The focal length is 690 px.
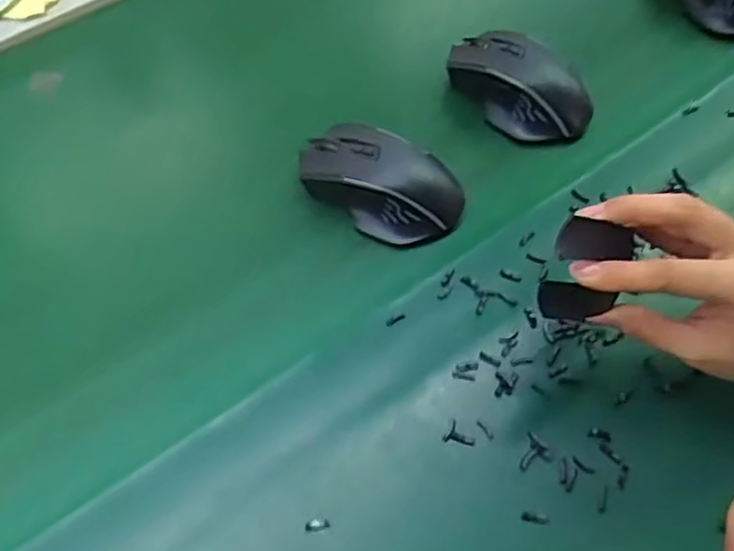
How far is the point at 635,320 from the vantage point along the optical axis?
0.364 m

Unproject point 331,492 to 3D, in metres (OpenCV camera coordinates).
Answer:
(-0.020, 0.120, 0.384)

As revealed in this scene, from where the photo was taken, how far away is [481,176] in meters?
0.504

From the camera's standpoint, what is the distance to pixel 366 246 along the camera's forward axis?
1.568 feet

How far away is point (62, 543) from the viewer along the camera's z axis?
0.379 metres

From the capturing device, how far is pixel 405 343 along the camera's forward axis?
1.412 ft

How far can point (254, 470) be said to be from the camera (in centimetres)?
38.9

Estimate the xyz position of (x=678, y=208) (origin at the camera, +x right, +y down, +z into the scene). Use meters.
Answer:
(0.146, -0.031, 0.326)

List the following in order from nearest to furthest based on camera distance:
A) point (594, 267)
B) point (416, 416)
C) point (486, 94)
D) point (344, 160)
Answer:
point (594, 267) < point (416, 416) < point (344, 160) < point (486, 94)

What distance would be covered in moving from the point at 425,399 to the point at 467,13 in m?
0.514

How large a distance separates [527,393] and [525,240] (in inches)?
4.42

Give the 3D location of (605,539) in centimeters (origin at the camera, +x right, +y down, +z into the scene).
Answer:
(12.5, 13.8, 36.4)

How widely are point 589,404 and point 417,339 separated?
0.108m

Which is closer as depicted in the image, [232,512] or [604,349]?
[232,512]

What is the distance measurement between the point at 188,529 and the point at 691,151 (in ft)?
1.381

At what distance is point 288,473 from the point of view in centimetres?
38.8

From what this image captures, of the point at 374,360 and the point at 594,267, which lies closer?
the point at 594,267

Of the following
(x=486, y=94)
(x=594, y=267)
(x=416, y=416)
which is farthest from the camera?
(x=486, y=94)

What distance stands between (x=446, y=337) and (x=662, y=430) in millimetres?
133

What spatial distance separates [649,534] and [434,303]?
0.584 ft

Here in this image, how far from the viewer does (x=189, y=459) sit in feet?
1.296

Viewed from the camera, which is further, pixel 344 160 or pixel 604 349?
pixel 344 160

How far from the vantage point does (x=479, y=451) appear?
39.3 centimetres
